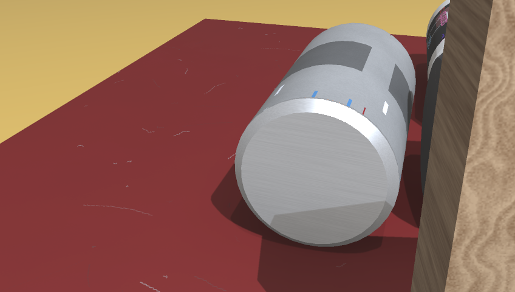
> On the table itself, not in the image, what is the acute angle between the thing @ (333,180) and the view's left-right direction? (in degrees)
74 deg
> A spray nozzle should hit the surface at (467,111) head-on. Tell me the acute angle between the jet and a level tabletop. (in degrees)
0 deg
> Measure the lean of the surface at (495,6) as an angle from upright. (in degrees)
0 deg
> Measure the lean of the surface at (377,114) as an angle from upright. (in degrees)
51 deg
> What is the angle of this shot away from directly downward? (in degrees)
64 deg
